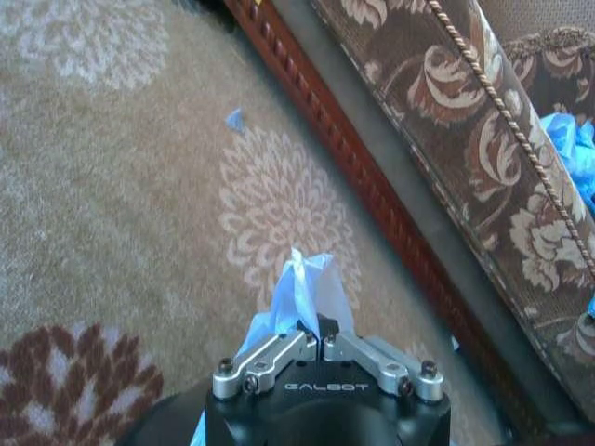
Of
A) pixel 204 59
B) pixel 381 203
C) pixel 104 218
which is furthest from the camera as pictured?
pixel 381 203

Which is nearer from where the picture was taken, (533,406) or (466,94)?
(466,94)

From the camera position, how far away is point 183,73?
2.141 feet

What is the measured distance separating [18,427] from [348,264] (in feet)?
2.187

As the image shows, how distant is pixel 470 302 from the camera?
0.875 metres

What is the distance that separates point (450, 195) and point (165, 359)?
0.610 m

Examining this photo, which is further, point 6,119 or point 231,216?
point 231,216

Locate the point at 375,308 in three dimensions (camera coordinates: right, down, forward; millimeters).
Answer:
(201, 170, 836)

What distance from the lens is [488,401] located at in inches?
44.68

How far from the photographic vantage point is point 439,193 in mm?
682

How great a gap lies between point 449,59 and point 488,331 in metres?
0.635

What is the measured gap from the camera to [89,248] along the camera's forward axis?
1.348ft

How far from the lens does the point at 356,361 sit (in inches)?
5.92

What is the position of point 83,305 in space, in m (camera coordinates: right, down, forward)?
(-0.281, 0.075, 0.384)

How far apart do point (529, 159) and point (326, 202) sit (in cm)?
46.8

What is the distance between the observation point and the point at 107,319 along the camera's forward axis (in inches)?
15.66

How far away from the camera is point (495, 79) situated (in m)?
0.586

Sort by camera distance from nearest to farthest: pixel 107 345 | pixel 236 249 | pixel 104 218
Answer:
pixel 107 345, pixel 104 218, pixel 236 249

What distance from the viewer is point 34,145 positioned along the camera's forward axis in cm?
40.7

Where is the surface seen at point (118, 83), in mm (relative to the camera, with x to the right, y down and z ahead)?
(-324, -190, 529)

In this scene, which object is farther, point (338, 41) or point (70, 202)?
point (338, 41)

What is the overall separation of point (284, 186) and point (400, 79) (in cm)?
31.9

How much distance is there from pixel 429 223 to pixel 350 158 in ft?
0.818
